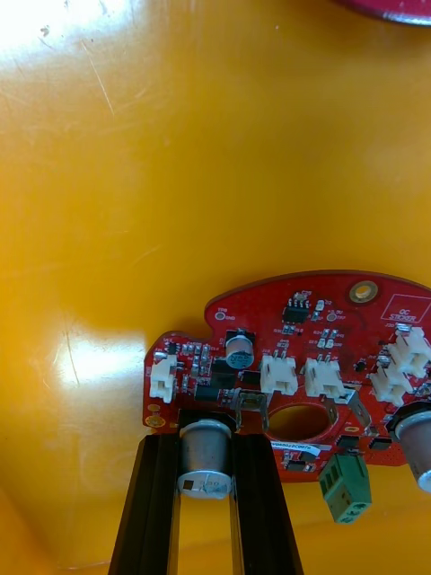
| closest to lens, the point at (196, 55) or the point at (183, 274) | The point at (196, 55) |
| farther target (the point at (312, 375), the point at (44, 153)) | The point at (312, 375) |
| camera range to the point at (406, 163) | 79 mm |
| the point at (224, 295) depth estimate | 88 mm |
| measured depth of the point at (206, 508) | 135 mm |
